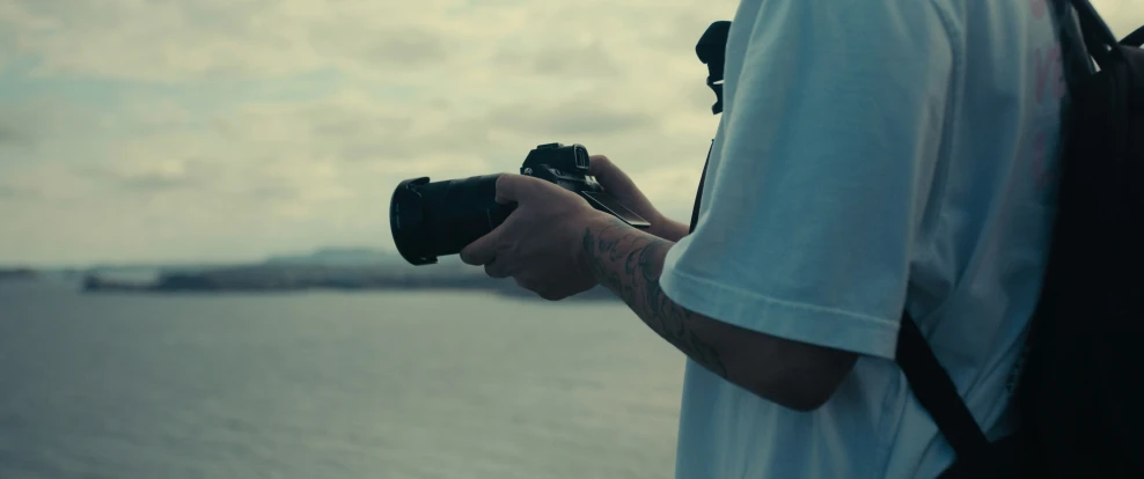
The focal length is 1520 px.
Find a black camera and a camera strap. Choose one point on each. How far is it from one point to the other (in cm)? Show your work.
Black camera: pixel (479, 208), depth: about 143.0 cm
Camera strap: pixel (699, 191), depth: about 113.7 cm
Difference in the image plane: about 18.2 cm
Depth difference = 143.0 - 113.7 = 29.3 cm
Total distance = sqrt(difference in the image plane^2 + depth difference^2) = sqrt(18.2^2 + 29.3^2) = 34.5 cm
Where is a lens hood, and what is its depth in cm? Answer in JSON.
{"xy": [410, 222], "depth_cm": 152.7}
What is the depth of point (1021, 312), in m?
1.074
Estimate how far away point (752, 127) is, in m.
0.984
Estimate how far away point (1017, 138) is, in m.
1.022
